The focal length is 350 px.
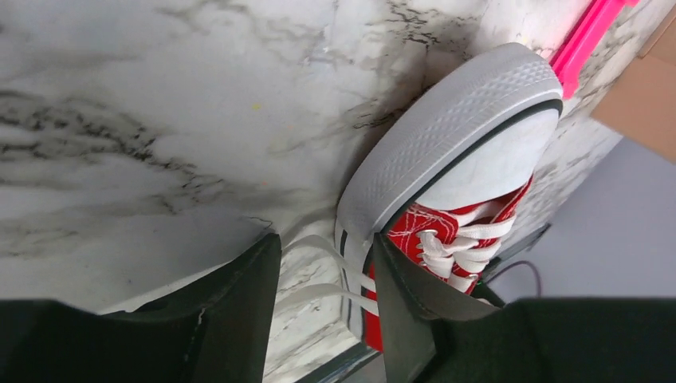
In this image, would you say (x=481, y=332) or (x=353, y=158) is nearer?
(x=481, y=332)

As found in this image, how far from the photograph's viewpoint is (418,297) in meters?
0.079

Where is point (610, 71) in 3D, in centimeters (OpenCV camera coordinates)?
(23.0, -10.6, 29.2)

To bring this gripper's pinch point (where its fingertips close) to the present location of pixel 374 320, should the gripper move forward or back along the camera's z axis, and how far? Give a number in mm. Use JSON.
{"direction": "forward", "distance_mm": 78}

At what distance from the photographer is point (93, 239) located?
0.317 feet

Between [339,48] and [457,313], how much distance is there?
0.265ft

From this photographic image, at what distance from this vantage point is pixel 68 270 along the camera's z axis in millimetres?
98

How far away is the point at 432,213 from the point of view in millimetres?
139

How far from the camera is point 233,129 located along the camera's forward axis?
0.101 metres

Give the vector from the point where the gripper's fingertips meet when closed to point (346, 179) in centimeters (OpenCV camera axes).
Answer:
(0.9, -2.6, 0.6)

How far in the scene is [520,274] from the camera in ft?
2.712

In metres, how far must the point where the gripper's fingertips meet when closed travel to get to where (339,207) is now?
0.018

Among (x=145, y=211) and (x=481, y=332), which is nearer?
(x=481, y=332)

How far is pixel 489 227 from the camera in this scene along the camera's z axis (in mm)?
160

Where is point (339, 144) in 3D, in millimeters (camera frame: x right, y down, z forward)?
(-1, -20, 135)

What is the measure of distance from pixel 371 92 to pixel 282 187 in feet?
0.159

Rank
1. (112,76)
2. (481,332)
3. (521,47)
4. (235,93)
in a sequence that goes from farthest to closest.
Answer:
1. (521,47)
2. (235,93)
3. (112,76)
4. (481,332)

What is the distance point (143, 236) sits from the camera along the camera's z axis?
4.20 inches

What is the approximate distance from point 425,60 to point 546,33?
0.091m

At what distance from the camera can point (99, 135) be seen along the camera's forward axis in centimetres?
7.9

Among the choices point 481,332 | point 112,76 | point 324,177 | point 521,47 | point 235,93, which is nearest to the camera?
point 481,332

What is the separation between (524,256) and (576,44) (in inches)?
28.55

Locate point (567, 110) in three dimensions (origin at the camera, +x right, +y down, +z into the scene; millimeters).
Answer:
(194, -73, 292)

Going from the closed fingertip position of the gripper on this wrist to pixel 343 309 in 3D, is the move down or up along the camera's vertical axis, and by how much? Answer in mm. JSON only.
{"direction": "down", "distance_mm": 69}

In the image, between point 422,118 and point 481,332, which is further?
point 422,118

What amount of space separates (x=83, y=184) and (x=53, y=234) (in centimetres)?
1.7

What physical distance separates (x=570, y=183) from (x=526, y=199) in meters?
0.222
